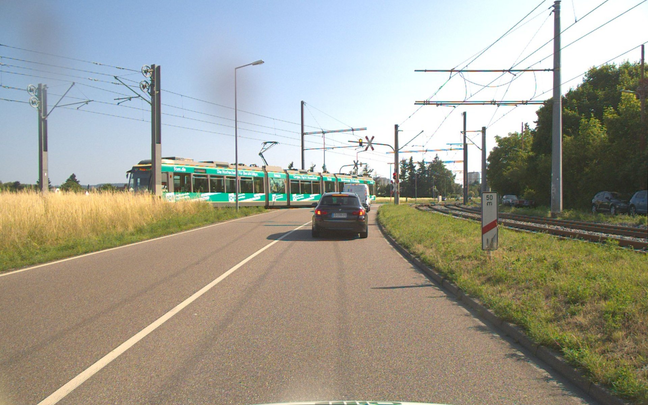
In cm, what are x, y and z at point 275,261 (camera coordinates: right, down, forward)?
(-117, 130, 1193)

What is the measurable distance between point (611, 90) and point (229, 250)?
49.6 m

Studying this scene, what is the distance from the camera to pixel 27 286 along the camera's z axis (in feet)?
28.2

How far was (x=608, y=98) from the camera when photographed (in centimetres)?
4895

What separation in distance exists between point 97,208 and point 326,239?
818cm

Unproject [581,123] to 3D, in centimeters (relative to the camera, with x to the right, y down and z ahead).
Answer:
(2006, -578, 4346)

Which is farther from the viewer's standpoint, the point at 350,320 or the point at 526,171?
the point at 526,171

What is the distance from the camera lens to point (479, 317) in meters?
6.67

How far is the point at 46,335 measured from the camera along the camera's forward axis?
5.74 meters

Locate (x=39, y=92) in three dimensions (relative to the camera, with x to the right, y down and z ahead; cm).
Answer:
(-1688, -594, 3177)

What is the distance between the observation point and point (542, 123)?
51.6m

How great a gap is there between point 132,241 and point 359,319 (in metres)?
10.9

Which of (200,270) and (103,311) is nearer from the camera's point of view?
(103,311)

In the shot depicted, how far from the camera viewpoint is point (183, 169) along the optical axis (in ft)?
119

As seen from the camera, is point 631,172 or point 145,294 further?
point 631,172

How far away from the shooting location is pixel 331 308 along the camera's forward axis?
7.17m

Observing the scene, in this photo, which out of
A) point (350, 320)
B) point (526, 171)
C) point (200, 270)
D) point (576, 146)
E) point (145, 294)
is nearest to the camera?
point (350, 320)

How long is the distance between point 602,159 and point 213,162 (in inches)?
1154

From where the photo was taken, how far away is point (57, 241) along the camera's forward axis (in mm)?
14710

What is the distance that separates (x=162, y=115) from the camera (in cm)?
2777

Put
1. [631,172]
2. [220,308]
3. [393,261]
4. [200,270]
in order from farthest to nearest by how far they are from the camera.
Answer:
[631,172] > [393,261] > [200,270] > [220,308]

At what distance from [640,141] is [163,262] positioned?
33.4 metres

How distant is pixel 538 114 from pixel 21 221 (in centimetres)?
4951
